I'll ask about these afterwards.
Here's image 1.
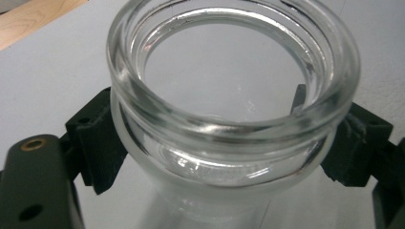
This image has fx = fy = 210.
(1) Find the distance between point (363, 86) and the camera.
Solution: 21.5 cm
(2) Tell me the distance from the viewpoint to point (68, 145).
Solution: 7.4 cm
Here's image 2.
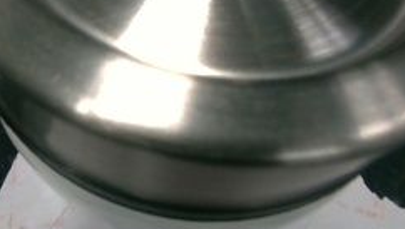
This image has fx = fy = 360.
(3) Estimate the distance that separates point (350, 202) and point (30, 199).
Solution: 14.5 cm
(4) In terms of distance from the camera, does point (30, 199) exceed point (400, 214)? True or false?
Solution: false
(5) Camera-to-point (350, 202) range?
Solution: 18.1 cm
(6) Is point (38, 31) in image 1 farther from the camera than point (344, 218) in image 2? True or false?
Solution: true
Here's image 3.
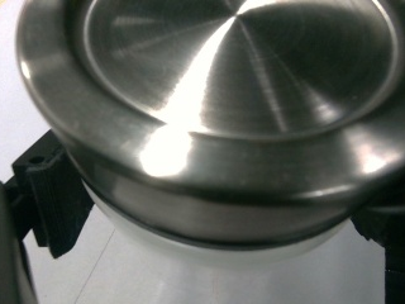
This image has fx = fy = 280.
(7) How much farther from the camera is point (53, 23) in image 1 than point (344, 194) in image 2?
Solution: 6.8 cm
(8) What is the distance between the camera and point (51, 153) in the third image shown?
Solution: 7.7 cm
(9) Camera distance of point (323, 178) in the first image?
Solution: 16.0 cm
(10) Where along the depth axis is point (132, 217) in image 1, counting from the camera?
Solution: 14.0 cm
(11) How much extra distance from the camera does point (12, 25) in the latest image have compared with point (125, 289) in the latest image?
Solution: 15.4 cm
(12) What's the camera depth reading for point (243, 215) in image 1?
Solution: 13.7 cm
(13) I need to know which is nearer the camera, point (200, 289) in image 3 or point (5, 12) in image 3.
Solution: point (200, 289) in image 3
